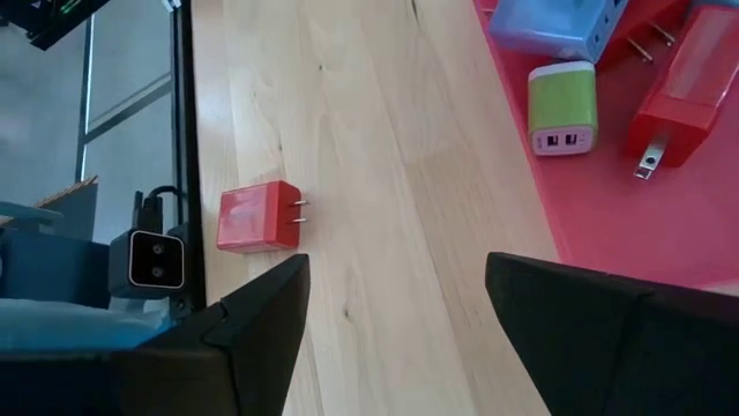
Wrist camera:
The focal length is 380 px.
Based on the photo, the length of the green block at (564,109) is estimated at 4.7 centimetres.
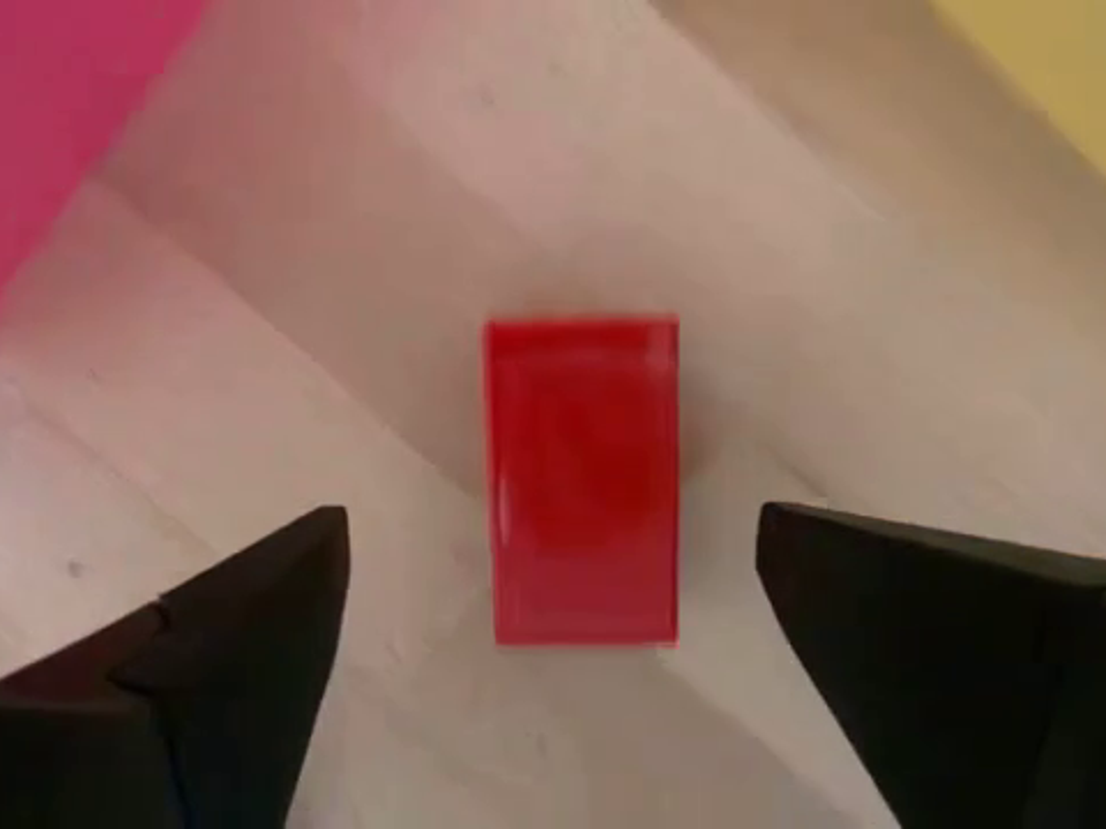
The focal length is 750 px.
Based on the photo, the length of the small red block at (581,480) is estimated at 6.0 centimetres.
